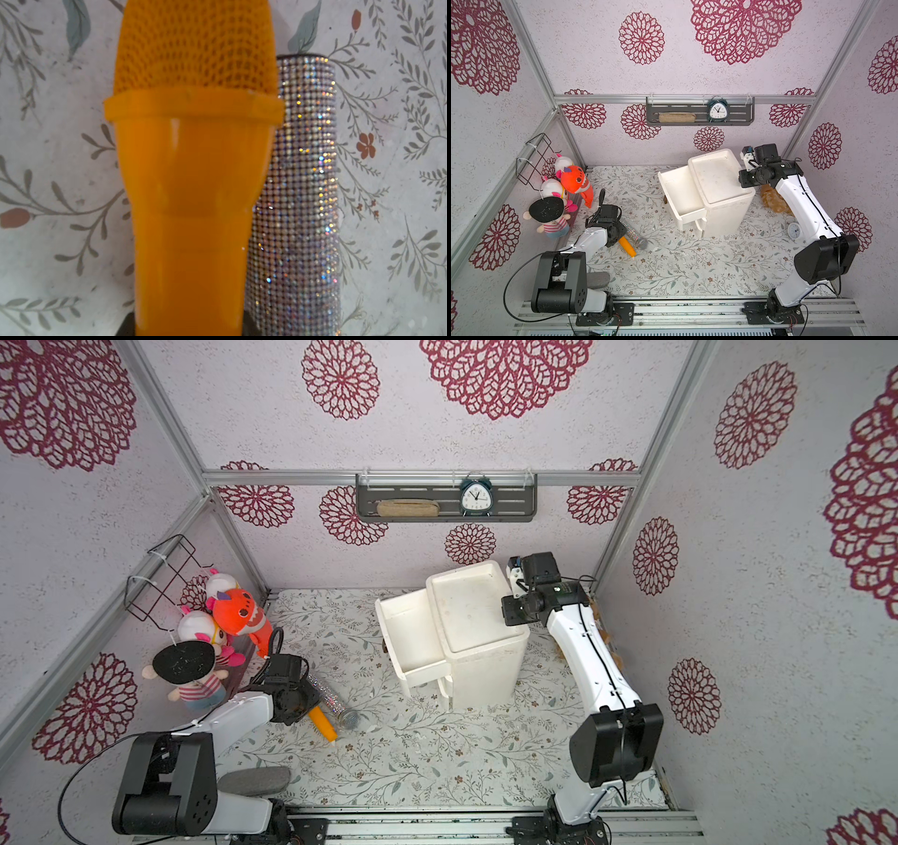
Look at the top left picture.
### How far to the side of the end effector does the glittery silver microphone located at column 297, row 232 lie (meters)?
0.040 m to the right.

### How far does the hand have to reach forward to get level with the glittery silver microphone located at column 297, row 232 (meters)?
~0.014 m.

